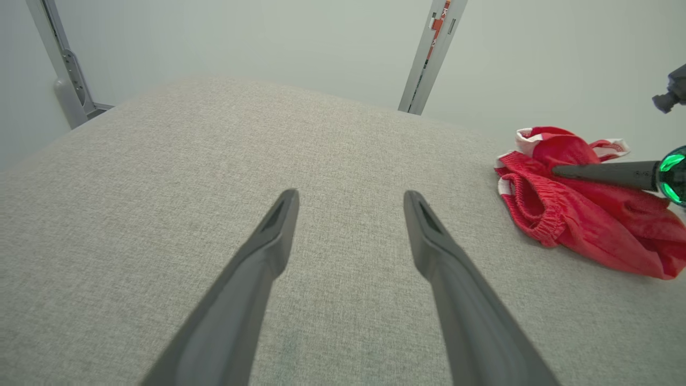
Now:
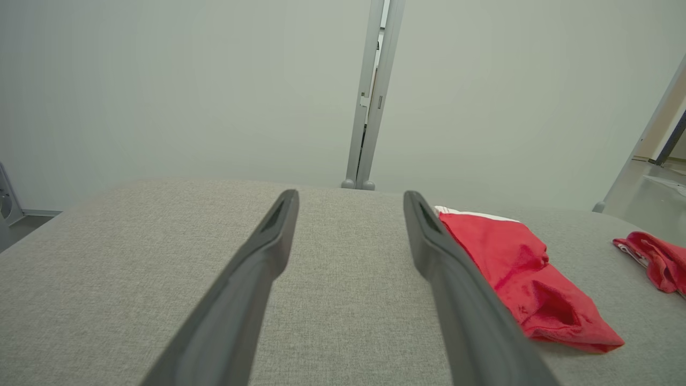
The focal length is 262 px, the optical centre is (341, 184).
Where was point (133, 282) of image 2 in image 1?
[216, 152]
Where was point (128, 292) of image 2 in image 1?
[213, 159]
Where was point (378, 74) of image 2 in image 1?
out of view
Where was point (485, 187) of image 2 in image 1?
hidden
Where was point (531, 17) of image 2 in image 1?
out of view
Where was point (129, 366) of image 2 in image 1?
[220, 212]
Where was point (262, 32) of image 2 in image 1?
out of view
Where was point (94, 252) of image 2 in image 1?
[177, 124]
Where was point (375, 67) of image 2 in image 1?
out of view
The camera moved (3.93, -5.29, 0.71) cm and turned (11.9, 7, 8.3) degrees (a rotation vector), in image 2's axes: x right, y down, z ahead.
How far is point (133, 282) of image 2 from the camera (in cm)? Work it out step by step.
Match in image 1: (216, 152)
Lens distortion: too large to triangulate
Depth by eye ≈ 24.4 cm
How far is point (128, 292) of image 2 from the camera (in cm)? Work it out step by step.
Match in image 1: (213, 159)
Lens distortion: too large to triangulate
Depth by eye ≈ 23.4 cm
